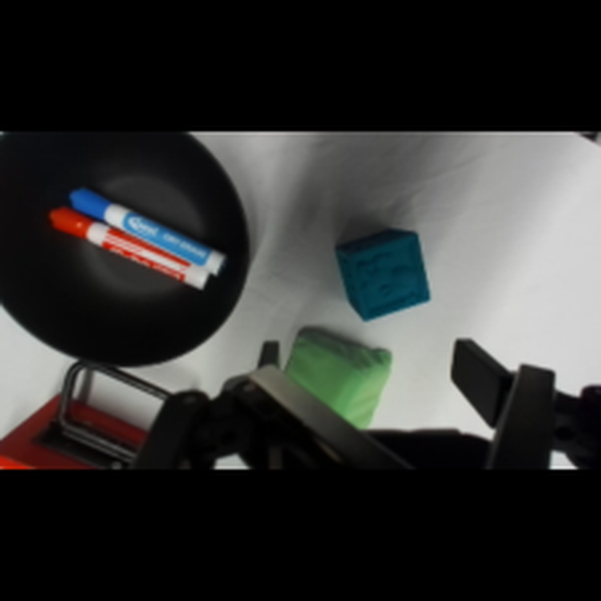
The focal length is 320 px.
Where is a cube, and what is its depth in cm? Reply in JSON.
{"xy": [382, 275], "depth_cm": 25.1}
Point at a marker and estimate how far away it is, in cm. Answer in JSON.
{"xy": [65, 221], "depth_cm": 24.4}
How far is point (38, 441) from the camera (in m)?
0.245
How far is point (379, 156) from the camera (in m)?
0.273
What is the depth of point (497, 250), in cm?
30.2
